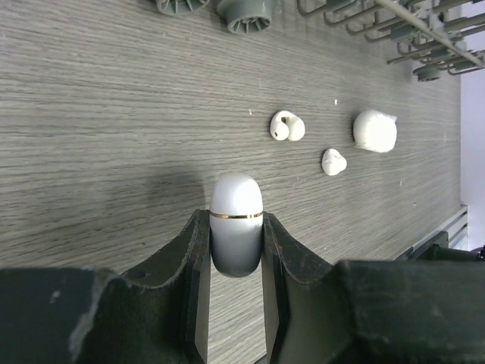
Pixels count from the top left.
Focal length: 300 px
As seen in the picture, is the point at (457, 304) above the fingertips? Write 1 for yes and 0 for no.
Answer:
0
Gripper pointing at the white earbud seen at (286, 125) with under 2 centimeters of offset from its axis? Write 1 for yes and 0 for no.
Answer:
0
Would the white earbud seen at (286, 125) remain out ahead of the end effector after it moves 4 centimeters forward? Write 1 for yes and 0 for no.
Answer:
1
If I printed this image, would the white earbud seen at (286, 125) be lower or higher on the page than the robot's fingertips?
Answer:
higher
